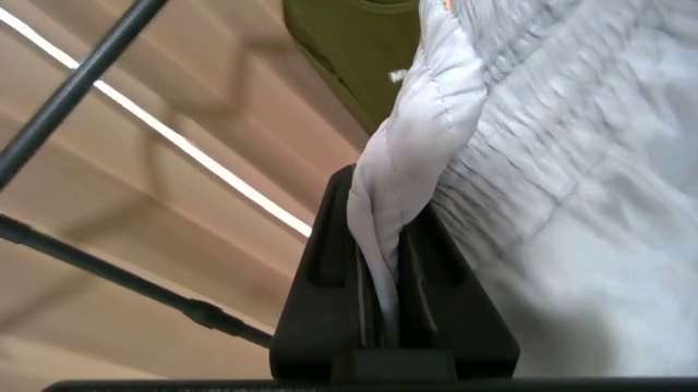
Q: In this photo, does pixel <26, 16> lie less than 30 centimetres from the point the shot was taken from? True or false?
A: False
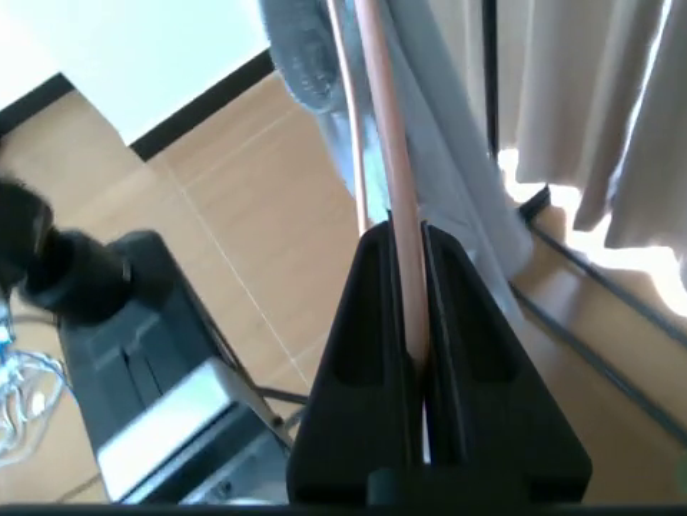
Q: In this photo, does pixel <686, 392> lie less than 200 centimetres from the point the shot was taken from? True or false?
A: True
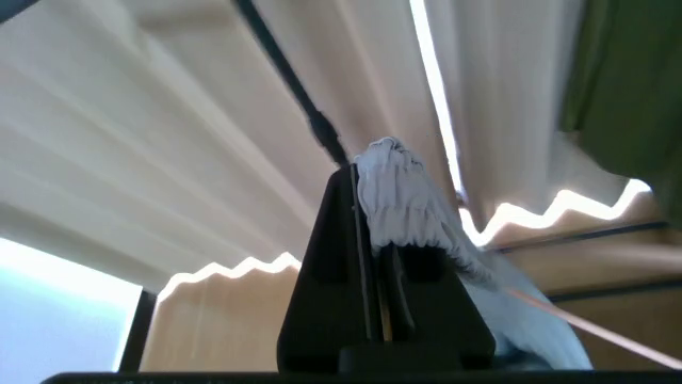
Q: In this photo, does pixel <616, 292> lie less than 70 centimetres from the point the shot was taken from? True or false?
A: False
